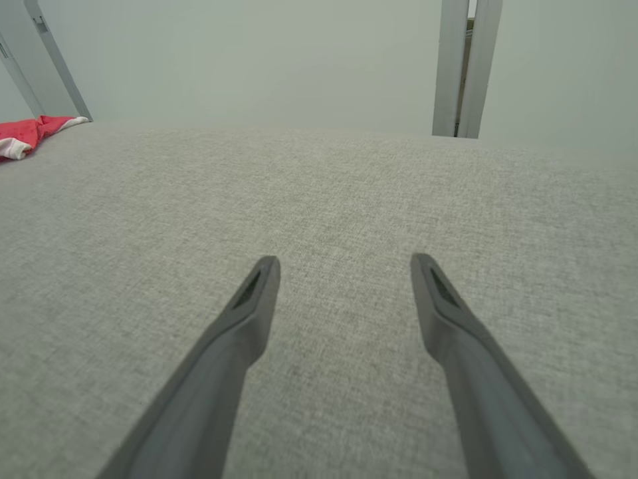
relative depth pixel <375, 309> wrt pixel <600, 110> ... -31.6 centimetres
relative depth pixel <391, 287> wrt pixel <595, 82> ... -29.3 centimetres
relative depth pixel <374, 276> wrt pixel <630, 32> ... -24.2 centimetres
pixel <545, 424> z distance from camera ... 5.5 centimetres
